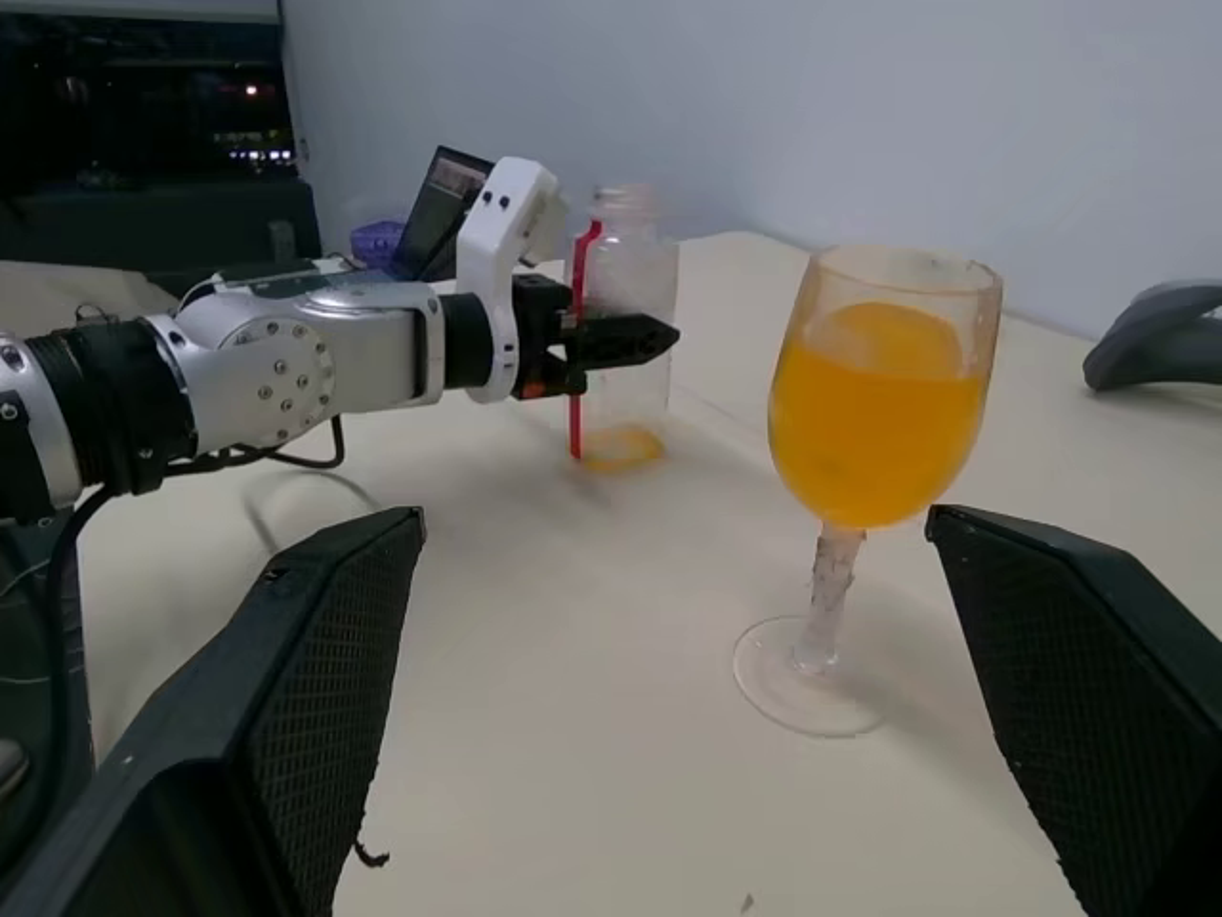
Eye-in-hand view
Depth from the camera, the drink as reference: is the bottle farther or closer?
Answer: farther
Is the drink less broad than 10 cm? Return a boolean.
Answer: True
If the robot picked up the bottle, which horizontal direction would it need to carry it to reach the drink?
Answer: right
